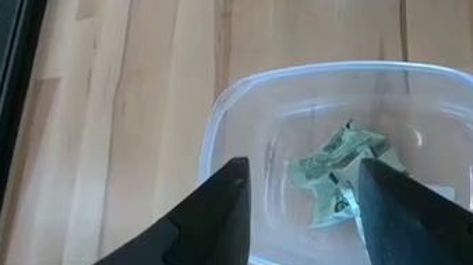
Would the larger container at <423, 103> get closer to the centre if the camera's view shifted right?
Yes.
After flipping this image so top swaps with bottom, is the larger container at <423, 103> on the left or right?
Right.
